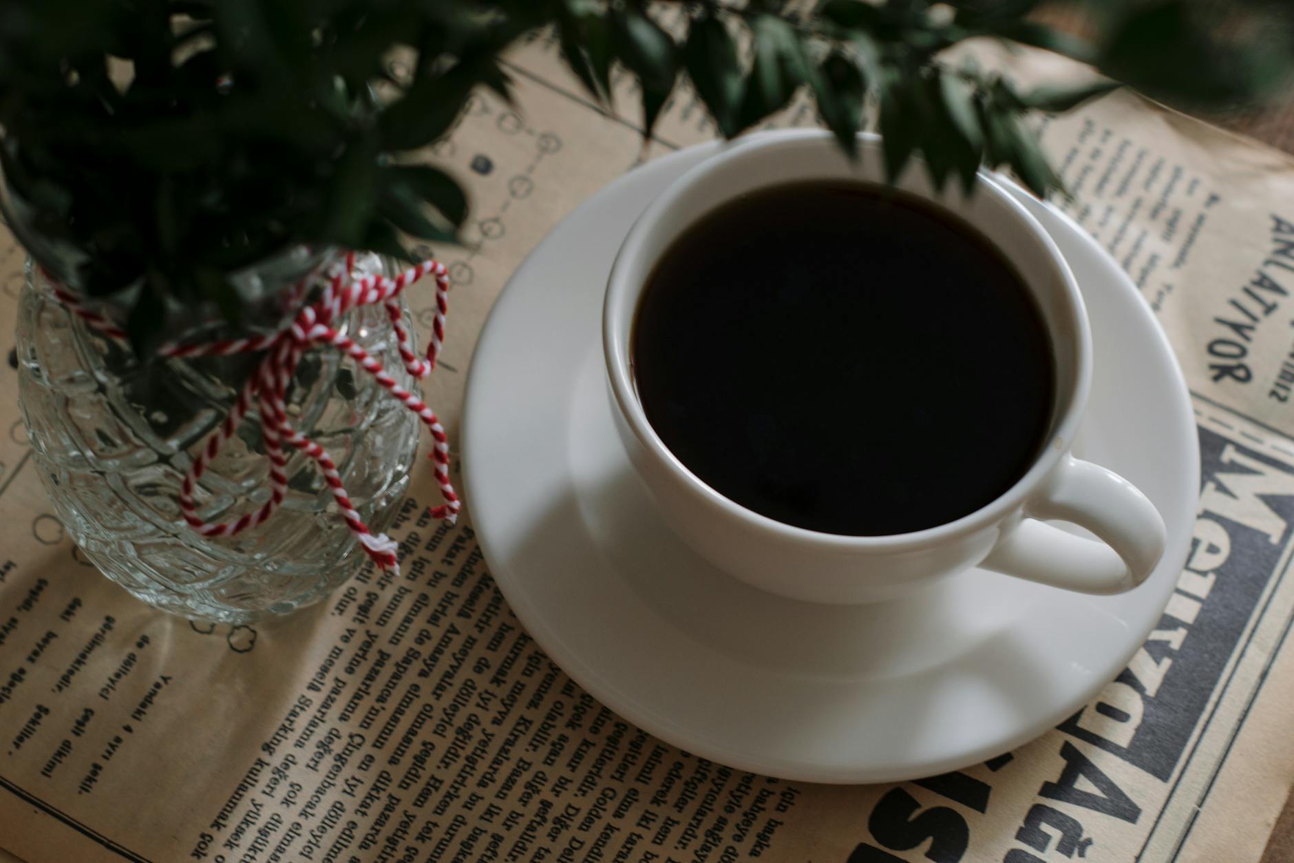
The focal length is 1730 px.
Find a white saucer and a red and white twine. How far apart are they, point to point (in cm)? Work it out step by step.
White saucer: pixel (767, 642), depth ≈ 36.0 cm
Red and white twine: pixel (280, 381), depth ≈ 29.8 cm
Gap in the image plane ≈ 10.3 cm
Depth gap = 36.0 - 29.8 = 6.2 cm
Straight-line distance = sqrt(gap in the image plane^2 + depth gap^2) = sqrt(10.3^2 + 6.2^2) = 12.0 cm
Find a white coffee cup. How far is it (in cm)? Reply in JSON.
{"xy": [917, 549], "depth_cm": 32.1}
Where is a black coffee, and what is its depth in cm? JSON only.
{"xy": [845, 358], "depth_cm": 35.9}
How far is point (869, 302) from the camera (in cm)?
36.5
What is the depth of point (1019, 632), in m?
0.36
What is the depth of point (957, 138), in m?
0.25
